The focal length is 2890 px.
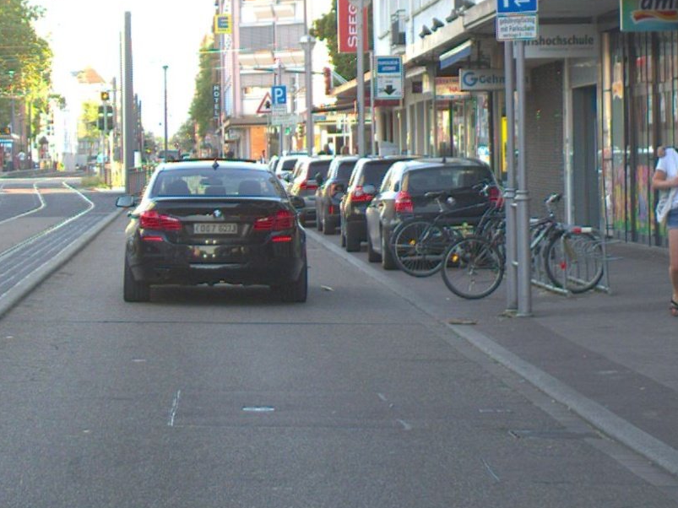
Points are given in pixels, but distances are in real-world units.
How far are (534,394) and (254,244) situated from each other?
990cm

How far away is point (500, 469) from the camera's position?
14.2m

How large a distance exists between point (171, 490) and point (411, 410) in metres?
4.46

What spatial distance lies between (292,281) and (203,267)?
110 cm

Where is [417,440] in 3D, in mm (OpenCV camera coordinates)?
(420, 1002, 15650)

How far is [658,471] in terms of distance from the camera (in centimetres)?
1438

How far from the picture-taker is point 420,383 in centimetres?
1973

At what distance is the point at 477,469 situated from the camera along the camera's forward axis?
1431 cm

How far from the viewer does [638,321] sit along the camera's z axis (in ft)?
82.6

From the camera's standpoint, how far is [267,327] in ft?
84.3

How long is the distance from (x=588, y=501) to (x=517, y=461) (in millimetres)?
1799

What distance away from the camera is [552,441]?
624 inches

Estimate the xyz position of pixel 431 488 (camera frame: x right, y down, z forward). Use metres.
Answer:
(0.43, 1.08, 13.52)

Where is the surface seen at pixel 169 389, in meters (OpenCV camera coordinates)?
(-1.11, 0.88, 18.87)

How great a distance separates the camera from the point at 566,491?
1343 cm

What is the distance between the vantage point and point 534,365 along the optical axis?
21.1 m

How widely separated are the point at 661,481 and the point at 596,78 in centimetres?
3533
